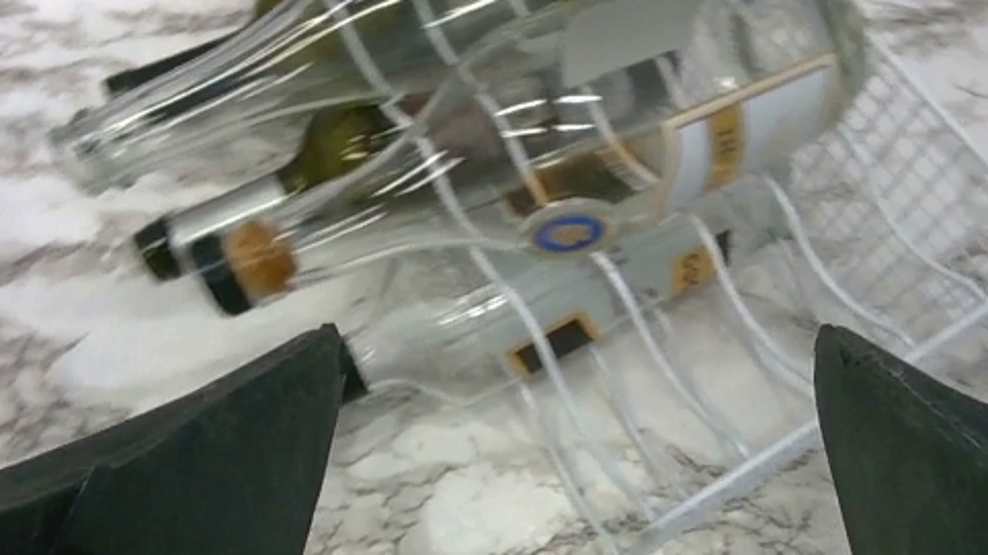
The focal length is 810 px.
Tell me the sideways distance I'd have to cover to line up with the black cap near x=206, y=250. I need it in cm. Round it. My estimate is 12 cm left.
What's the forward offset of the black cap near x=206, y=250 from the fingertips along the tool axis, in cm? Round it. The black cap near x=206, y=250: 8 cm.
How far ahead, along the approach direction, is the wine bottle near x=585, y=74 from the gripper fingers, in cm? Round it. 17 cm ahead.
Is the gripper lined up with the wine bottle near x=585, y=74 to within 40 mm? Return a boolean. false
